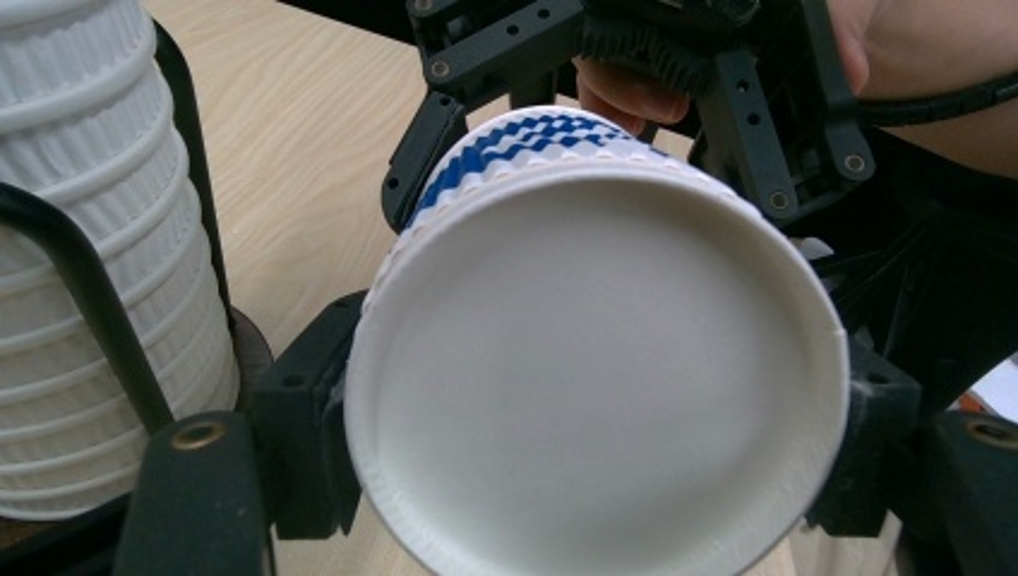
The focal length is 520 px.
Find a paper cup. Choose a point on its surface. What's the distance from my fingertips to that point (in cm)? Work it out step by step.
Where the fingertips would meet: pixel (554, 322), depth ≈ 11.4 cm
Paper cup: pixel (599, 370), depth ≈ 7.2 cm
Forward = object depth − fingertip depth = 7.2 − 11.4 = -4.2 cm
Right of the fingertips ≈ 0.3 cm
Down from the fingertips ≈ 0.4 cm
Total distance = √(forward² + right² + down²) = √((-4.2)² + 0.3² + 0.4²) = 4.2 cm
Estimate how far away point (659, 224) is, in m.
0.07
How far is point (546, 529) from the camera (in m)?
0.08
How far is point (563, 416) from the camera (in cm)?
7.4
